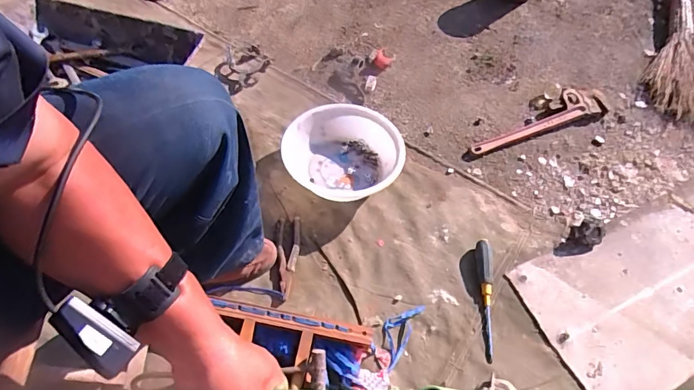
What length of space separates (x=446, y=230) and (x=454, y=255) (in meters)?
0.058

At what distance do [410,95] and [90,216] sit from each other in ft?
3.119

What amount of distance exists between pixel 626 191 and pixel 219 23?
1187 mm

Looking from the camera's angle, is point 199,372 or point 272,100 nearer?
point 199,372

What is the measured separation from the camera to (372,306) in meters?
0.829

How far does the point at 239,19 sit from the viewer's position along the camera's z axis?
1.361 meters

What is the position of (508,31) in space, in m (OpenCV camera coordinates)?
(0.472, -0.478, 1.288)

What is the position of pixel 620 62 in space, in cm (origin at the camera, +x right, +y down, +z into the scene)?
(74.1, -35.8, 119.4)

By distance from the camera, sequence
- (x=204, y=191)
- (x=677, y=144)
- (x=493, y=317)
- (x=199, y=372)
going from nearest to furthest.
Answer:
(x=199, y=372)
(x=204, y=191)
(x=493, y=317)
(x=677, y=144)

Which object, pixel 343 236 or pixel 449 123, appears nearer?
pixel 343 236

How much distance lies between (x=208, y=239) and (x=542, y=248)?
659 mm

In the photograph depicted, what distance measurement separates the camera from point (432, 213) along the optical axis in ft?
3.119

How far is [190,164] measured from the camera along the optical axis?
0.453 m

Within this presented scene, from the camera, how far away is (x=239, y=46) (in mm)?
1247

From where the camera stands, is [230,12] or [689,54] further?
[230,12]

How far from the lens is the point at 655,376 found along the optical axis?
29.52 inches

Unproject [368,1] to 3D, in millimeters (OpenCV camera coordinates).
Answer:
(68, -625, 1423)

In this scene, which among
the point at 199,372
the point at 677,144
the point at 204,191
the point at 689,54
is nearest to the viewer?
the point at 199,372

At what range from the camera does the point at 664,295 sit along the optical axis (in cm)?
84.2

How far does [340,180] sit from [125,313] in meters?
0.654

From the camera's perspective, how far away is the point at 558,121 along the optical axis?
1.082m

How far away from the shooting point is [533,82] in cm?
118.2

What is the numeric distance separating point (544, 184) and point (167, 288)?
87.5 centimetres
